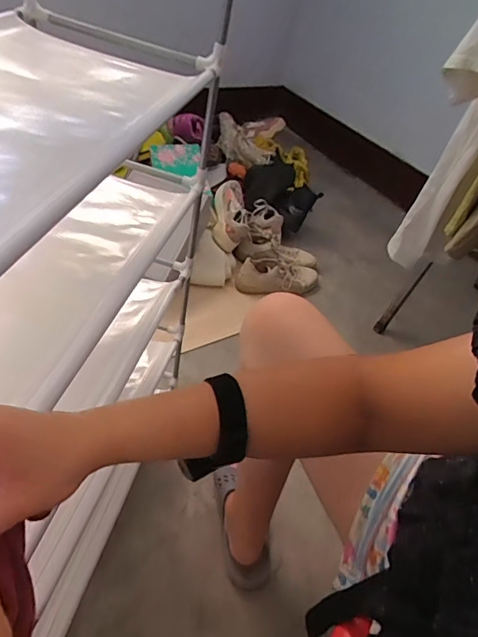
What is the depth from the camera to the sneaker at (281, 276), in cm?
142.5
